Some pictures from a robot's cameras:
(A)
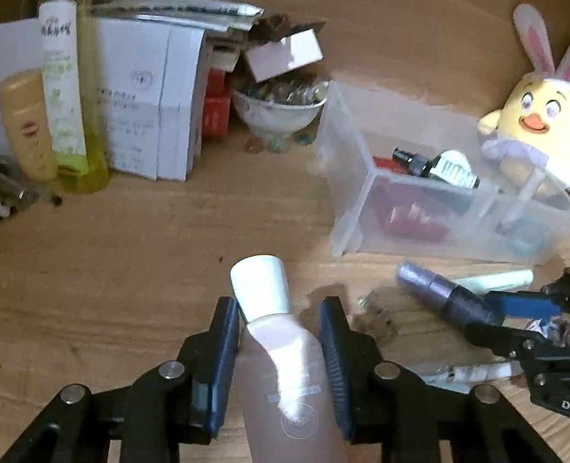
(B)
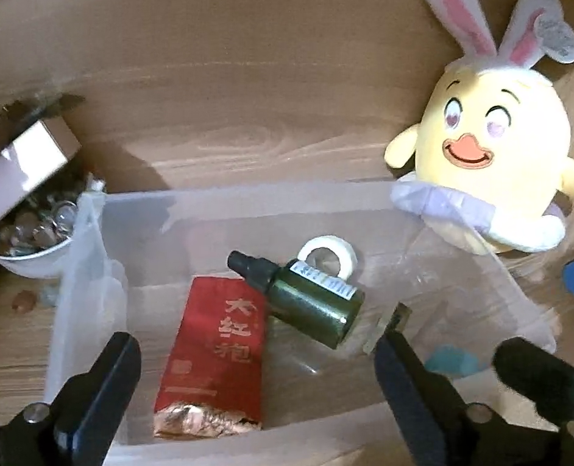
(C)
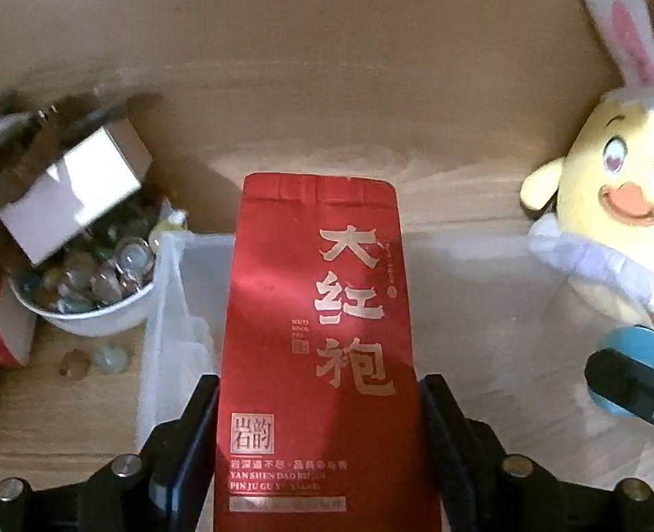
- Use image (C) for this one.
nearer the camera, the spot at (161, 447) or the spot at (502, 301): The spot at (161, 447)
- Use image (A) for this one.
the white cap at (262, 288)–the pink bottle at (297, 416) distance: 2 in
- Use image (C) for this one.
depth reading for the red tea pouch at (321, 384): 4 in
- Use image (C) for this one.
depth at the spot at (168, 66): 8 in
